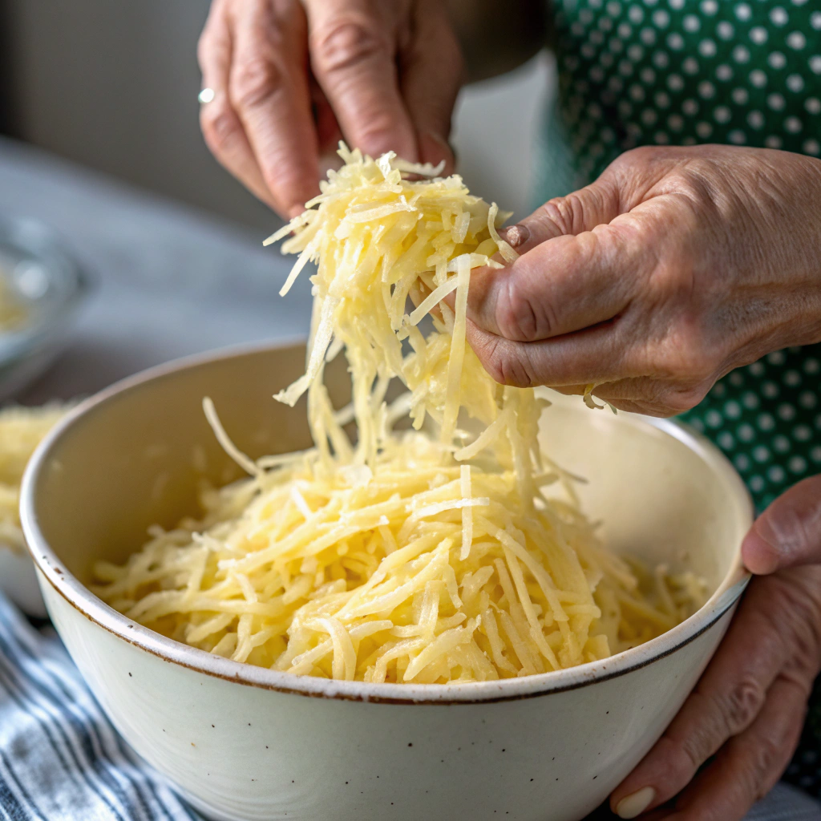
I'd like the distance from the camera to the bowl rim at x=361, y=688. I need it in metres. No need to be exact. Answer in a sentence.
From the lens, the bowl rim at x=361, y=688 is about 0.39m away.
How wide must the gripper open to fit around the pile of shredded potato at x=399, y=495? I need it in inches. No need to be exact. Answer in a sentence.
The pile of shredded potato at x=399, y=495 measures 7in across.
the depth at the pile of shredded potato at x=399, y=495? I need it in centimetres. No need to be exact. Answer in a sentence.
Measured from the camera, the pile of shredded potato at x=399, y=495 is 50cm away.
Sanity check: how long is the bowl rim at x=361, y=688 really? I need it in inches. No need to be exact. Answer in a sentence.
The real-world length of the bowl rim at x=361, y=688 comes to approximately 8in.
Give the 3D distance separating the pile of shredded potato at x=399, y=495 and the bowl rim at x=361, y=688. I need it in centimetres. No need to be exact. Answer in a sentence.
The pile of shredded potato at x=399, y=495 and the bowl rim at x=361, y=688 sit about 12cm from each other.
